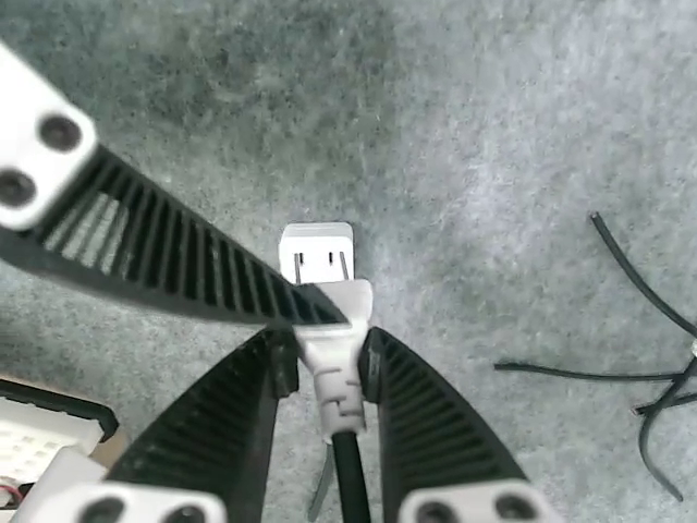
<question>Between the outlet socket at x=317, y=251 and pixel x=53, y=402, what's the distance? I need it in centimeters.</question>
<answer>16.1 cm or so.</answer>
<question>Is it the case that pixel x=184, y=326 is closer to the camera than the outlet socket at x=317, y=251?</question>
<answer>no</answer>
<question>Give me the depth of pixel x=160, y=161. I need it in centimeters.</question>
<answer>Its depth is about 19.9 cm.</answer>
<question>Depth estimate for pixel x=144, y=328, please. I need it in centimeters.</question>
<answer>The depth is 23.1 cm.</answer>
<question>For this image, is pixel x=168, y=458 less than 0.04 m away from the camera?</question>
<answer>no</answer>
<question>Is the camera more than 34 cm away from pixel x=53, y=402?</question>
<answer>no</answer>
